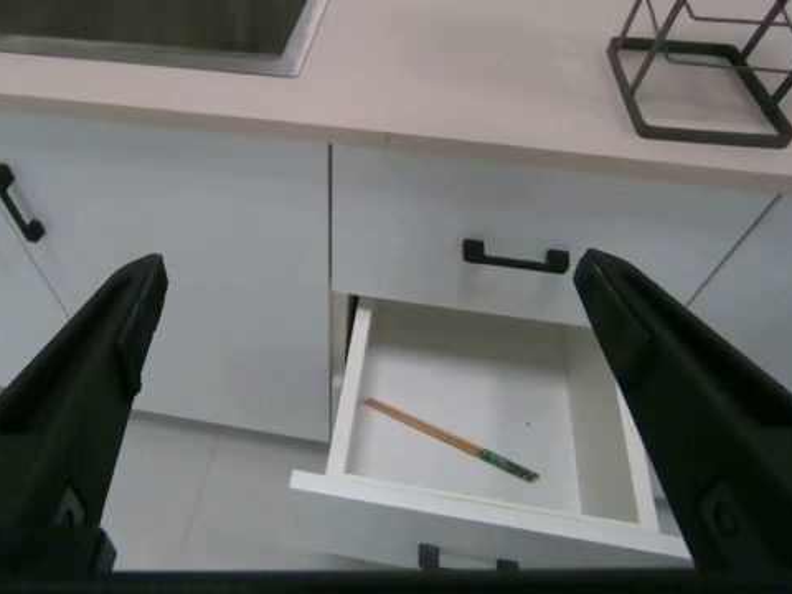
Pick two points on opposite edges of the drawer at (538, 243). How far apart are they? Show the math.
Real size ~ 37.0 cm
Edges: (334, 220), (718, 264)
Size in the image = sqrt((718 - 334)**2 + (264 - 220)**2) = 387 px
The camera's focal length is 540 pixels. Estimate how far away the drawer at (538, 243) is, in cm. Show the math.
Distance = focal length * real size / size in the image = 540 * 37.0 / 387 = 51.6 cm
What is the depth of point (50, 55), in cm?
51.0
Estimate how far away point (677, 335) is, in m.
0.100
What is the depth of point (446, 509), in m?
0.488
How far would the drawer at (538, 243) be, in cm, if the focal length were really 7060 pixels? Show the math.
Distance = focal length * real size / size in the image = 7060 * 37.0 / 387 = 675.0 cm
